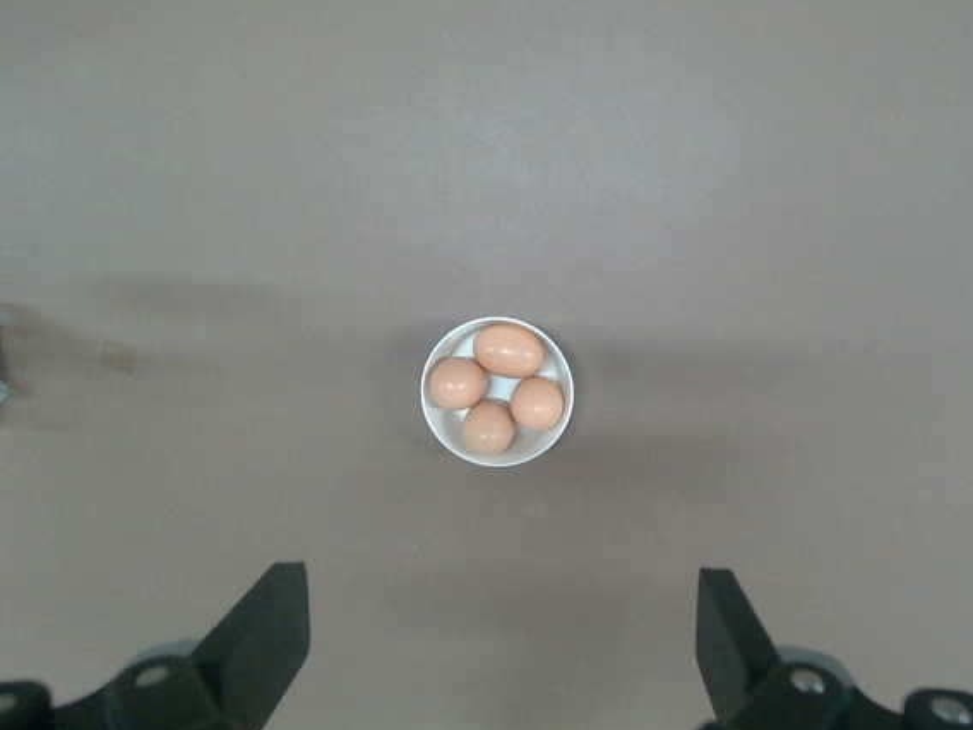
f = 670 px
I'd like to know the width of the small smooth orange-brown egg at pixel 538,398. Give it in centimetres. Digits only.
4.1
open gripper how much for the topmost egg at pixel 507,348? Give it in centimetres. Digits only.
5.6
